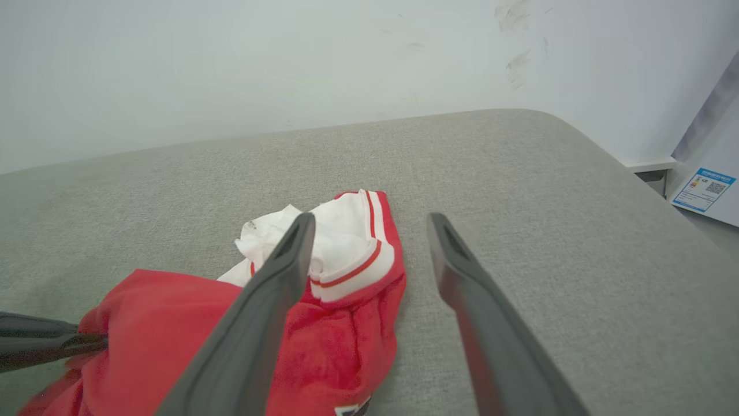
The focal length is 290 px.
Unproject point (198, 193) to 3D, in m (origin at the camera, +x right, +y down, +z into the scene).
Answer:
(-0.194, -0.012, 0.319)

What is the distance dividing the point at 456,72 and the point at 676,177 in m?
0.632

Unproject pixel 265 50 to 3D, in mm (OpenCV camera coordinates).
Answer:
(-188, -281, 510)

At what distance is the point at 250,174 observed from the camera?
0.339m

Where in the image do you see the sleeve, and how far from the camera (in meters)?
[347,242], 0.167 meters

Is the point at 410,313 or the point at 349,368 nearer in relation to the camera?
the point at 349,368

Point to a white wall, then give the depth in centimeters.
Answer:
(289, 57), 51.9 centimeters

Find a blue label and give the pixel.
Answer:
(704, 187)

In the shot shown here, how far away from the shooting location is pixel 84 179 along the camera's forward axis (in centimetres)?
38.2

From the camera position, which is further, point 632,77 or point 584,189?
point 632,77

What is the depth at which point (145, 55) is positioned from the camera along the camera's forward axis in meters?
0.499

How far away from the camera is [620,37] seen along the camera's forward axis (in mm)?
521

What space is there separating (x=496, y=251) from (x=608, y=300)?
0.269 ft

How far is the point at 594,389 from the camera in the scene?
0.525 feet

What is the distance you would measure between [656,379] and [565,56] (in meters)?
0.592

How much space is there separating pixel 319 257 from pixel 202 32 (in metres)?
0.535

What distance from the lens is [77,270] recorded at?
0.816ft

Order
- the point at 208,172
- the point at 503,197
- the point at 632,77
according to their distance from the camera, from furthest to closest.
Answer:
the point at 632,77 > the point at 208,172 > the point at 503,197

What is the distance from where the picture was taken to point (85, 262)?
0.256 m

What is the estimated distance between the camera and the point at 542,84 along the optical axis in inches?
22.68
